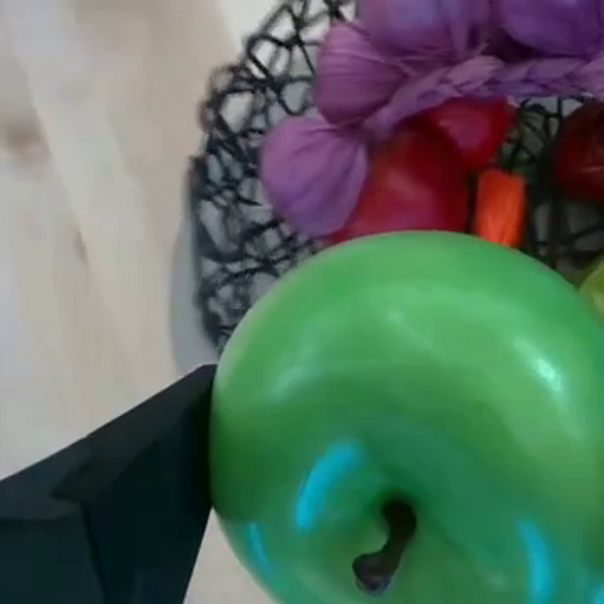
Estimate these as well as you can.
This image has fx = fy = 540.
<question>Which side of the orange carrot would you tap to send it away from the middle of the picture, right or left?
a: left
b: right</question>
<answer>a</answer>
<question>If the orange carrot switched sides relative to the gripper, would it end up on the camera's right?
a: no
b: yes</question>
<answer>a</answer>
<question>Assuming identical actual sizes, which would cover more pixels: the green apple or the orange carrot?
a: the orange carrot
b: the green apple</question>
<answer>b</answer>
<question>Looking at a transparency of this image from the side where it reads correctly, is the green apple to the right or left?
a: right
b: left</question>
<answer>a</answer>
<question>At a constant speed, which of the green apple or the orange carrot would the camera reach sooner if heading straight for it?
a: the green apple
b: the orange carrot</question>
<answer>a</answer>
